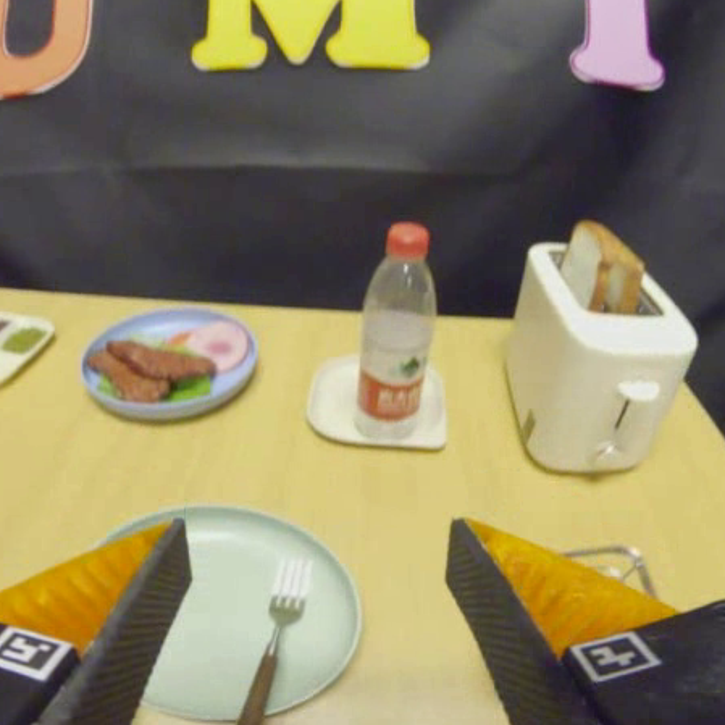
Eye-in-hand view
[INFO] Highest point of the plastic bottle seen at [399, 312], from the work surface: 231 millimeters
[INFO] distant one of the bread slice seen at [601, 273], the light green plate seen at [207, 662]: the bread slice
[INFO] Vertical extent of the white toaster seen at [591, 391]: 179 millimeters
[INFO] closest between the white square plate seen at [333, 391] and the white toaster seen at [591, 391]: the white toaster
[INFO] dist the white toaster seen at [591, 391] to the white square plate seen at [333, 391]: 276 millimeters
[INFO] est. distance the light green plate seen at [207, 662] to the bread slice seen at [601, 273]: 472 millimeters
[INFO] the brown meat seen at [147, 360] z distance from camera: 546 millimeters
